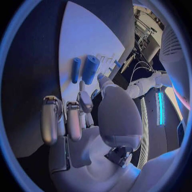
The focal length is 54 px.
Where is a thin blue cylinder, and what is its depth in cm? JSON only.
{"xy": [76, 70], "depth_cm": 10.0}
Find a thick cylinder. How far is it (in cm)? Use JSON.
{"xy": [90, 69], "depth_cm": 11.5}
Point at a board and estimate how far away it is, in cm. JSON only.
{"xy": [86, 36], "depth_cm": 7.6}
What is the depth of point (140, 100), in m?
2.50
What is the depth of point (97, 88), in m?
0.40
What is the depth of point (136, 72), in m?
2.15
